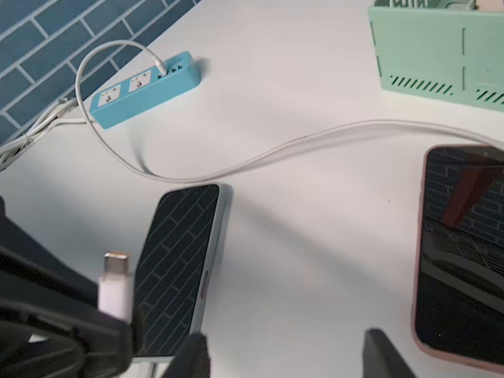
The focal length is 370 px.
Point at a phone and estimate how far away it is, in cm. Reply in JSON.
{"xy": [483, 320], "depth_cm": 21.9}
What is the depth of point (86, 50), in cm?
66.5
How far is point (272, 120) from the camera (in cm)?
41.2
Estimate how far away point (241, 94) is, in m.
0.47
